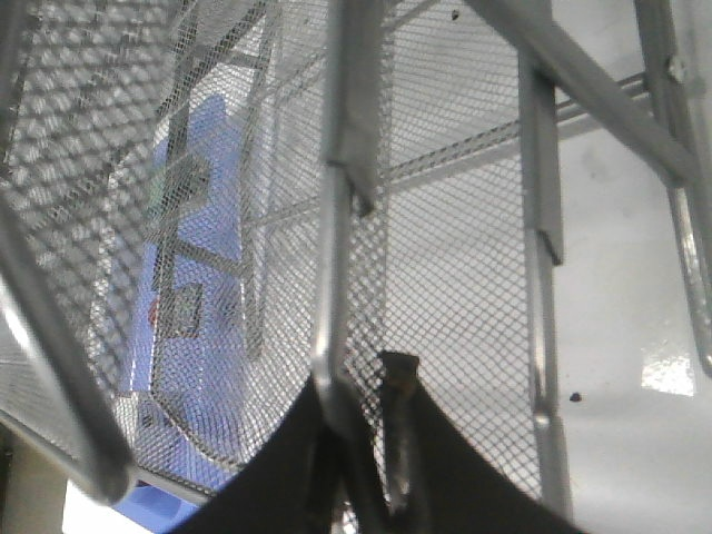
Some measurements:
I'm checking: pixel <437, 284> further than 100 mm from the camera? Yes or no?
Yes.
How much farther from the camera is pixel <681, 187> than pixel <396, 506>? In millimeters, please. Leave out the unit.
78
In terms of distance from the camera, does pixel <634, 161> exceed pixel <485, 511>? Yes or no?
Yes.
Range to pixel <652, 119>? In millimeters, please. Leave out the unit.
153
